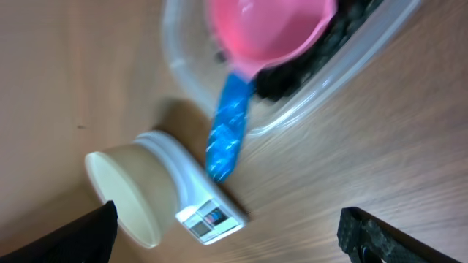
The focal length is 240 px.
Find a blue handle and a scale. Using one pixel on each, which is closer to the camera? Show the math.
Blue handle: pixel (228, 128), depth ≈ 17.8 cm
Scale: pixel (210, 216), depth ≈ 37.5 cm
Comparison: 17.8 < 37.5
Answer: blue handle
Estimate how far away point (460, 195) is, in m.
0.17
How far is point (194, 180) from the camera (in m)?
0.35
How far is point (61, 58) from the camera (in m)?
0.48
